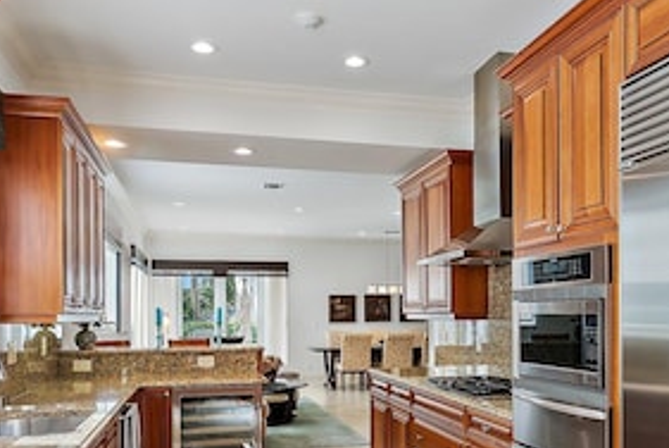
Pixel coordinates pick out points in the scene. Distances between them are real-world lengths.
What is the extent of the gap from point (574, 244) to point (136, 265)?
878 centimetres

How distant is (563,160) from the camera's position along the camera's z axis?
2.73 meters

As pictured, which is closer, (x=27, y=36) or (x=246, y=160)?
(x=27, y=36)

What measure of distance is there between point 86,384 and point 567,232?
11.7 ft

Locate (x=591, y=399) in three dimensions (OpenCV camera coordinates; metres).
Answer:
(0.95, 0.65, 2.35)

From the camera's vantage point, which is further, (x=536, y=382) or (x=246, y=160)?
(x=246, y=160)

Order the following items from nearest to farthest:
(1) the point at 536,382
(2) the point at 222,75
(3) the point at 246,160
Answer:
(1) the point at 536,382 < (2) the point at 222,75 < (3) the point at 246,160

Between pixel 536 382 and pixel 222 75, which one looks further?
pixel 222 75

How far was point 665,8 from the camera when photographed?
85.5 inches

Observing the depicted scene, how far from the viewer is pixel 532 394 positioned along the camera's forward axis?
275 cm

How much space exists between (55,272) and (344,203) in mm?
5885

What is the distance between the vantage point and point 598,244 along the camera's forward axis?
2418 mm

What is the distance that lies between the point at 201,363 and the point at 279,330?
24.8ft

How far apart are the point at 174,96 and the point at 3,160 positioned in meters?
1.26

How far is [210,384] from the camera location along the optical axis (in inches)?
183

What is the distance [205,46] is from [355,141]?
1.27m

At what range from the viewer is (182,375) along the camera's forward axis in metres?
5.05

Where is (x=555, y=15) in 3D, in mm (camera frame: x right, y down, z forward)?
(1148, -1045, 3552)

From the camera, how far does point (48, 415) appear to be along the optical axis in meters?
3.28

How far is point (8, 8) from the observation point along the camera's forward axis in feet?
11.9

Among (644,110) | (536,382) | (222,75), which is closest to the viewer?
(644,110)

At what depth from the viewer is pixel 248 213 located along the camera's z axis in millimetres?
10118

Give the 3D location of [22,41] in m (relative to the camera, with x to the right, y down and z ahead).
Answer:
(-1.70, -0.97, 4.02)
